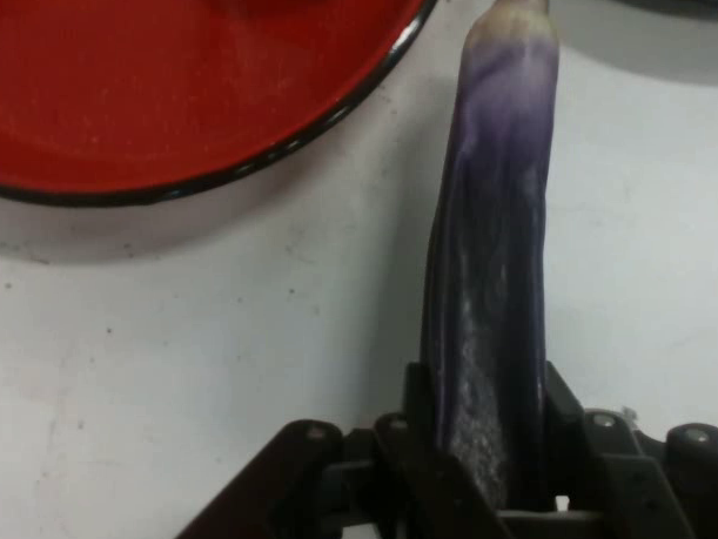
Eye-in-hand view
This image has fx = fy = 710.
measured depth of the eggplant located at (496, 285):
6.6 inches
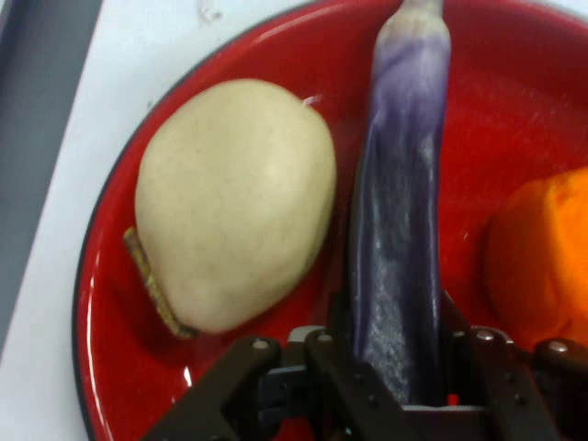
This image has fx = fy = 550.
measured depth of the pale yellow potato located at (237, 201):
7.2 inches
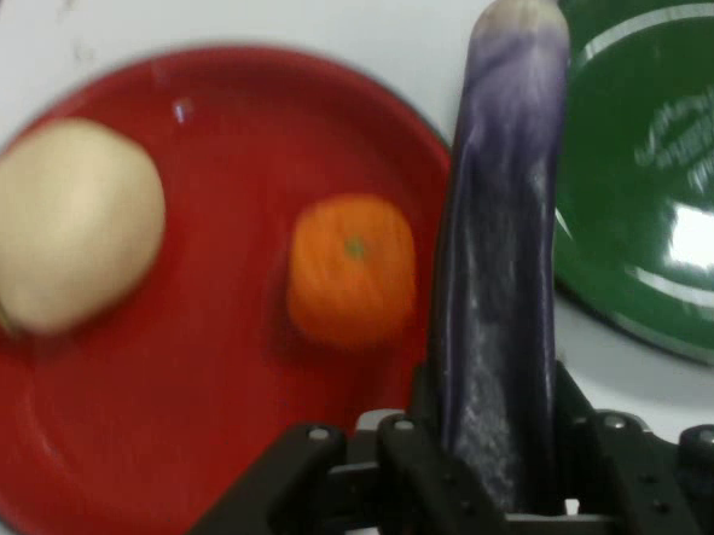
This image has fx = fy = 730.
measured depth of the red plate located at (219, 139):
14.2 inches
